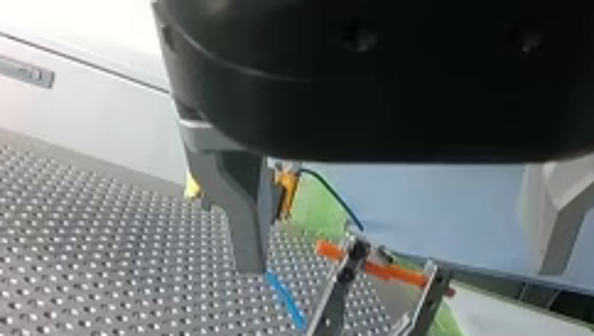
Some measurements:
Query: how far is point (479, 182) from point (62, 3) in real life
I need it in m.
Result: 0.73 m.
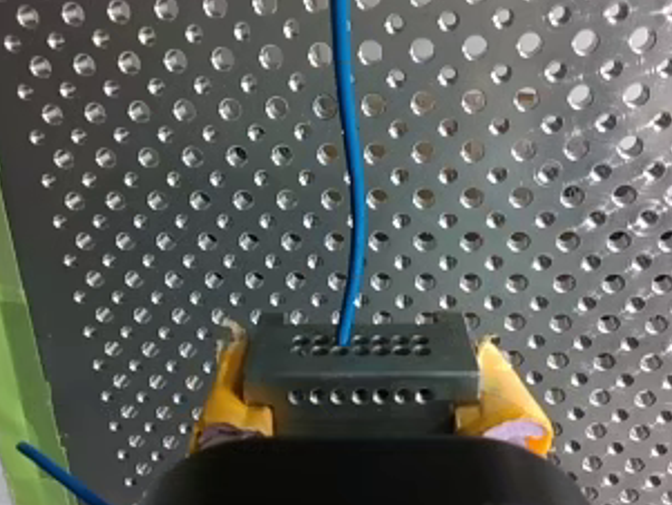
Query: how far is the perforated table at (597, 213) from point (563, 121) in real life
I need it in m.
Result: 0.04 m.
